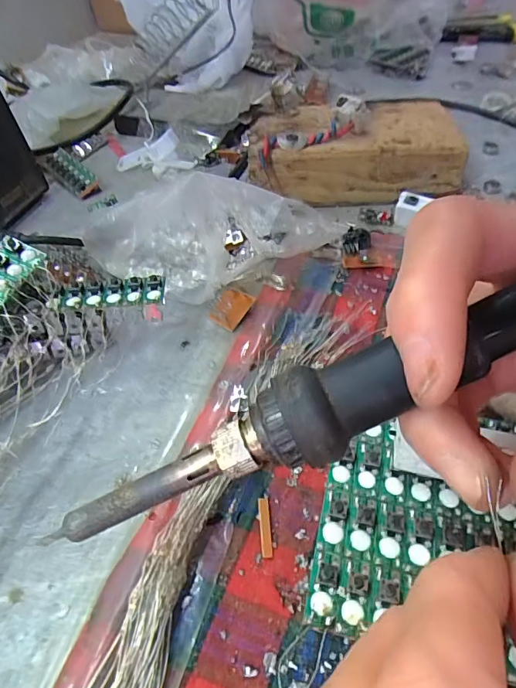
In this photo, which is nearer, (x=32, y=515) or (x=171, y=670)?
(x=171, y=670)

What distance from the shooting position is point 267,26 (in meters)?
0.500

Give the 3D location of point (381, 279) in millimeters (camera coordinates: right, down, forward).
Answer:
(72, -38, 267)

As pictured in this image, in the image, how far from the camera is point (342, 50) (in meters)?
0.496

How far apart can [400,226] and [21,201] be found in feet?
0.866

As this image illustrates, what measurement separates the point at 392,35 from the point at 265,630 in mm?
579

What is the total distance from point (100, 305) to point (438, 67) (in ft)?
1.647

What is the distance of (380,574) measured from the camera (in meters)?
0.147

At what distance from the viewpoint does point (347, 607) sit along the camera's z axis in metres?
0.141

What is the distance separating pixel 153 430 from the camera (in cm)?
20.5

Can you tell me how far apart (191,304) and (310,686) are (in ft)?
0.598

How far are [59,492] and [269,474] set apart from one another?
8.6cm

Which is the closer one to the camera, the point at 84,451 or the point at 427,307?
the point at 427,307

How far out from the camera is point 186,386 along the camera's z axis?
0.221 meters

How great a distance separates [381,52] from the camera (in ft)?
1.681

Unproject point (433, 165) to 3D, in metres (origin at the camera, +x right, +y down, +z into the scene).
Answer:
(0.117, -0.119, 0.306)

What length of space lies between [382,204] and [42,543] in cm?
28.8

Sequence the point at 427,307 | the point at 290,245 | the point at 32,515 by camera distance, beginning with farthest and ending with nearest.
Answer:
1. the point at 290,245
2. the point at 32,515
3. the point at 427,307

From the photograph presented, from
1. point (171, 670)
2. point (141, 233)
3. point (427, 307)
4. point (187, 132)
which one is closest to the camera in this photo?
point (427, 307)

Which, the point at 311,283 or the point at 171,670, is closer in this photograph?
the point at 171,670

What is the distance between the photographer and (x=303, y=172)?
30.6 cm

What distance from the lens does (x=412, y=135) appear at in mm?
314

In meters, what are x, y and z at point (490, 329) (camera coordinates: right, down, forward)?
(0.051, -0.003, 0.100)
